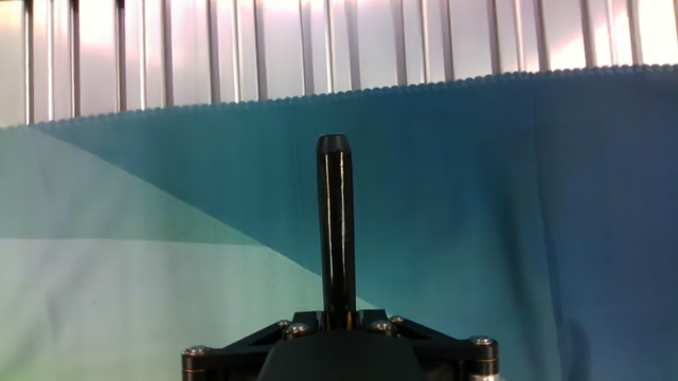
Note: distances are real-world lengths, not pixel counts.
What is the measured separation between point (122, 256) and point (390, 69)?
0.271 metres

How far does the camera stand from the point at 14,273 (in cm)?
39.3

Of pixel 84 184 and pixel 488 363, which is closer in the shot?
pixel 488 363

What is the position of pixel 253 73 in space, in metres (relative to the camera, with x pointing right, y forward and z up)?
(-0.076, 0.405, 0.105)

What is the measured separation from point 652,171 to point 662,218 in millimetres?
39

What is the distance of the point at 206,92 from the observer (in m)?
0.404

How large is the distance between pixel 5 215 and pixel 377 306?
31.6cm

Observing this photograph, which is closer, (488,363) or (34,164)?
(488,363)

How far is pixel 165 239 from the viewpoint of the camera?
39.5cm

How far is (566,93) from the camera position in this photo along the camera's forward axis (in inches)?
15.75

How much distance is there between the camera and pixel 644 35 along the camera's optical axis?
403 millimetres

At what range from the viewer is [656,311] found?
389mm

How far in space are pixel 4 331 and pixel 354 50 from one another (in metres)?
0.371

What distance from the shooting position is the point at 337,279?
0.151m

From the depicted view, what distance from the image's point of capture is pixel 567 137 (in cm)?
39.8

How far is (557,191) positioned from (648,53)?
141 mm

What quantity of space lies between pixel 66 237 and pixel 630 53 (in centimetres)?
49.3

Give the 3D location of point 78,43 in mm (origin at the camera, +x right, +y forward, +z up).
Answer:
(-224, 407, 130)

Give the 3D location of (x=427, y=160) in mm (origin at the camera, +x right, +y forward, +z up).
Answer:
(70, 398, 31)

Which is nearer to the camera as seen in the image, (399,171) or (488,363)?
(488,363)

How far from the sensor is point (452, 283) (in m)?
0.392
